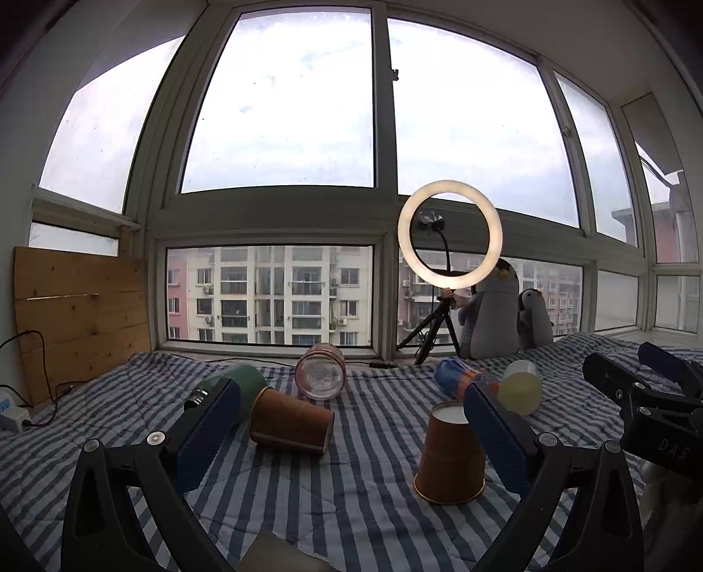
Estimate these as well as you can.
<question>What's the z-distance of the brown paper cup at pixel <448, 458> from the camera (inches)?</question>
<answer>around 7.4 in</answer>
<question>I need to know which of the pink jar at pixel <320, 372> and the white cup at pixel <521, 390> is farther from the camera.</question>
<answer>the pink jar</answer>
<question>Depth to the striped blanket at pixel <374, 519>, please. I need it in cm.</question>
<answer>around 16.9 cm</answer>
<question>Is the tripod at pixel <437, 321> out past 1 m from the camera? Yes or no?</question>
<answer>no</answer>
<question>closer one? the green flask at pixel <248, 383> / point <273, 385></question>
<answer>the green flask at pixel <248, 383></answer>
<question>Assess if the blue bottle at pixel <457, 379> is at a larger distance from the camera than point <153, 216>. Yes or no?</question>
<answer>no</answer>
